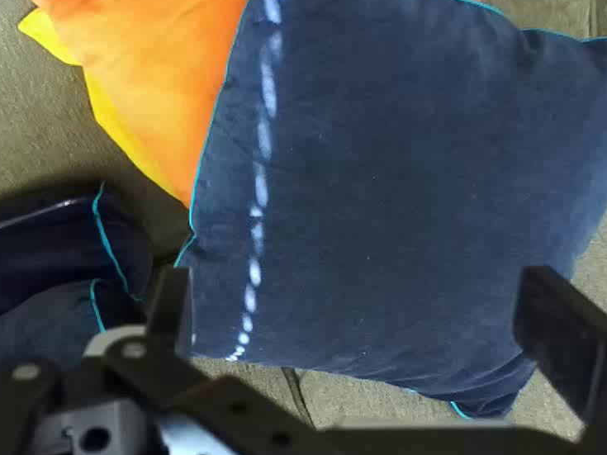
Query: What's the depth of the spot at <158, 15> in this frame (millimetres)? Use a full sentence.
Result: The distance from the camera to the spot at <158, 15> is 528 mm.
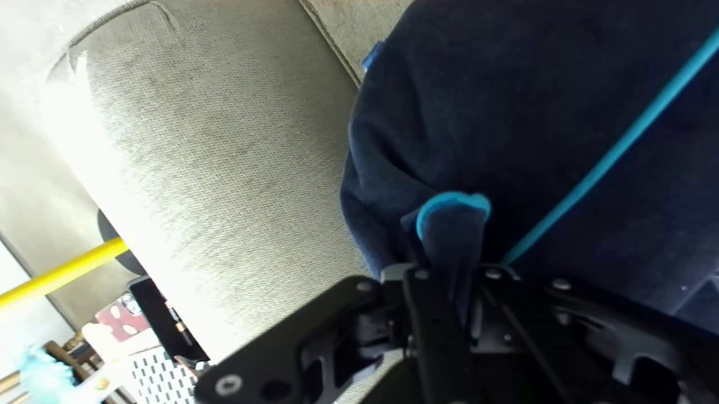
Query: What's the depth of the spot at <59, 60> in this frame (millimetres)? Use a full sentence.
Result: The distance from the camera to the spot at <59, 60> is 444 mm.
